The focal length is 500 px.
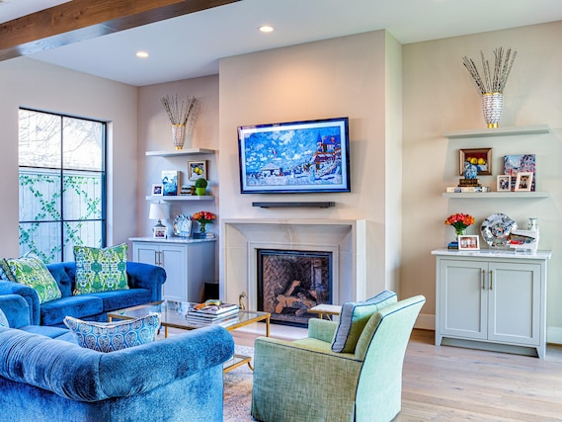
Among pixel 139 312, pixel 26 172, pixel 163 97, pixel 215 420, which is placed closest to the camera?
pixel 215 420

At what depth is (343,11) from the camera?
14.0ft

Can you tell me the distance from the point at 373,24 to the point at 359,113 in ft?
2.70

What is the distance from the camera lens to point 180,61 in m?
5.76

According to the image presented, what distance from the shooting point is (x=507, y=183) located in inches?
184

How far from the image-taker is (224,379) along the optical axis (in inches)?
142

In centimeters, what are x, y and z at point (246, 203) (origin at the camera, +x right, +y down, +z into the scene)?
(-39, -9, 555)

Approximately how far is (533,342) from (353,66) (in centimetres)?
299

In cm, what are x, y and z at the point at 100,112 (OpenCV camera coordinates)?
(-234, -128, 645)

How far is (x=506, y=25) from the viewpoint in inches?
183

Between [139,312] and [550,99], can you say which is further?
[550,99]

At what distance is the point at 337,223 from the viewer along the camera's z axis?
4770mm

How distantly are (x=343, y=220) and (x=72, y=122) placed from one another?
3.75m

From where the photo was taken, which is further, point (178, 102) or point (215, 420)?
point (178, 102)

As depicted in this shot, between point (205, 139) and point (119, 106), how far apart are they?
1.34 metres

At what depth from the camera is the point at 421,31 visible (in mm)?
4787

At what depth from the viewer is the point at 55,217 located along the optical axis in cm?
606

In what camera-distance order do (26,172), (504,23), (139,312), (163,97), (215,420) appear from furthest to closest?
1. (163,97)
2. (26,172)
3. (504,23)
4. (139,312)
5. (215,420)

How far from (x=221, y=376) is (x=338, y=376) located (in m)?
0.63

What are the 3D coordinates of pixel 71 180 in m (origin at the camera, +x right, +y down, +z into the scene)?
(-2.63, -0.39, 6.26)

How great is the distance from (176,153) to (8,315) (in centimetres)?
323

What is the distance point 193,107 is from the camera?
21.3ft
